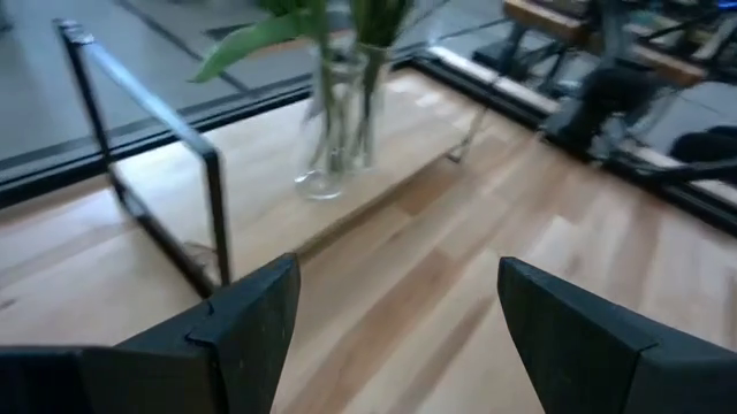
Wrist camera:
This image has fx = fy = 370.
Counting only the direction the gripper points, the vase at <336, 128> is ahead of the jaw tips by ten inches.
